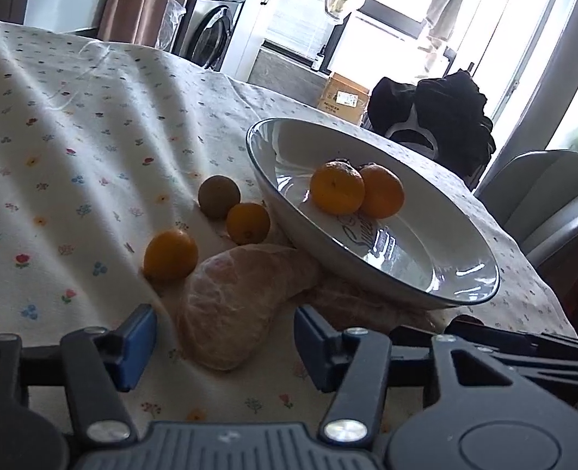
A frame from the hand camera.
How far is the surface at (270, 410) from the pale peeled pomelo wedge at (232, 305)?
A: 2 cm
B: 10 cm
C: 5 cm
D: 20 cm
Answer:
C: 5 cm
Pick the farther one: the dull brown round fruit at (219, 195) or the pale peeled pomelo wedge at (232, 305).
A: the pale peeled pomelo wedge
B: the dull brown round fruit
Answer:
B: the dull brown round fruit
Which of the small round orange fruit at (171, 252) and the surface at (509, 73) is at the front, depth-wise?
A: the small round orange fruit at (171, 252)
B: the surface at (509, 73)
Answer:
A: the small round orange fruit at (171, 252)
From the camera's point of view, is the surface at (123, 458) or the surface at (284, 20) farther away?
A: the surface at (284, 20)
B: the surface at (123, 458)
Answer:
A: the surface at (284, 20)
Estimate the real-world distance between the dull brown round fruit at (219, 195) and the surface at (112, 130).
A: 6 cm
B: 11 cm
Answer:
B: 11 cm
